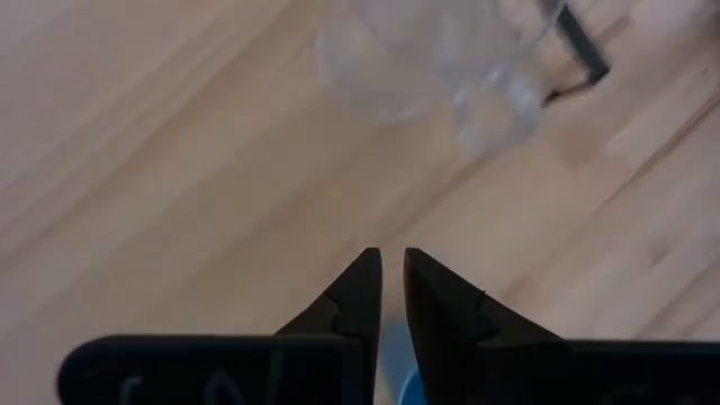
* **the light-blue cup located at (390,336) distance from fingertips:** 9.5 inches
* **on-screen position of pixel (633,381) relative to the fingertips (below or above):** below
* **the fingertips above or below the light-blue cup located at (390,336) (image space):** above
